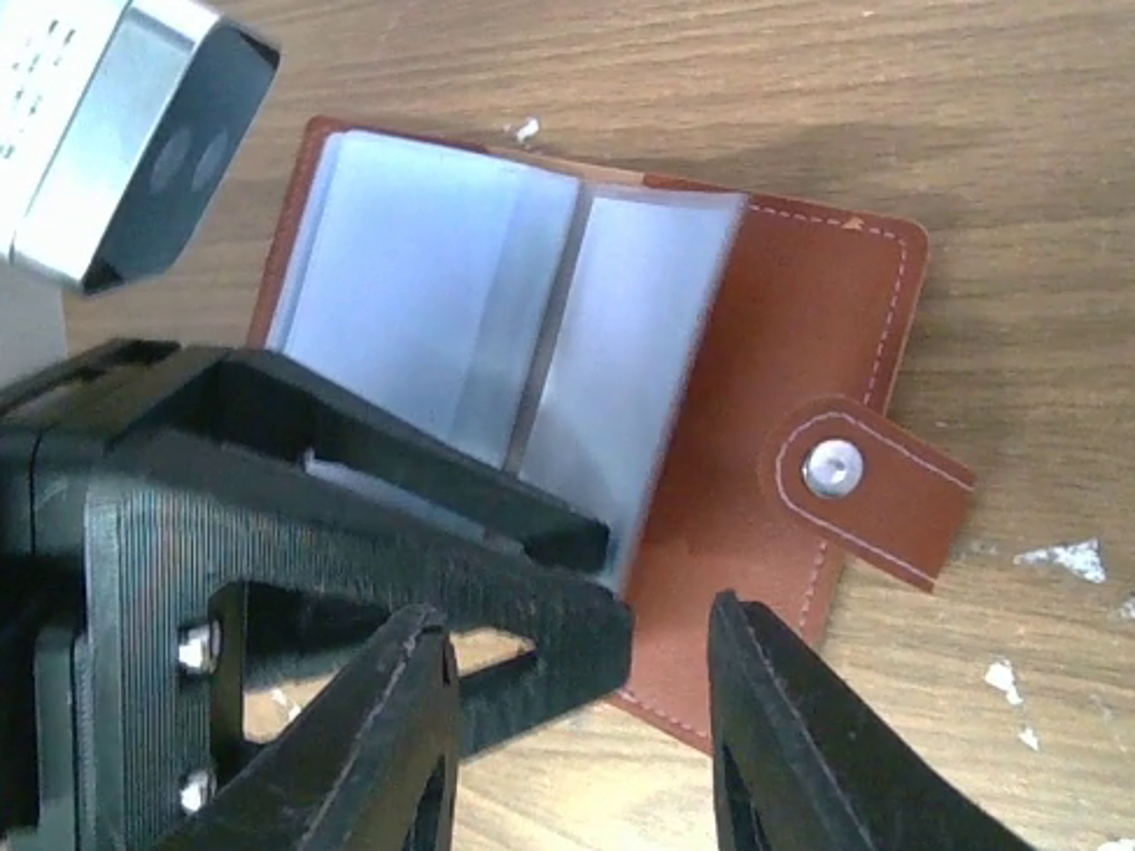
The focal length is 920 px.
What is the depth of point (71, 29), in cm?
10.7
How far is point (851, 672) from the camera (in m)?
0.163
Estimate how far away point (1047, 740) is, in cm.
14.7
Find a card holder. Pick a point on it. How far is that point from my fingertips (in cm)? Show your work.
Where the fingertips would meet: pixel (584, 657), depth ≈ 9.6 cm
Card holder: pixel (786, 479), depth ≈ 14.9 cm
Forward = object depth - fingertip depth = 14.9 - 9.6 = 5.3 cm
Right of the fingertips ≈ 3.3 cm
Down from the fingertips ≈ -1.1 cm
Distance = √(forward² + right² + down²) = √(5.3² + 3.3² + (-1.1)²) = 6.3 cm
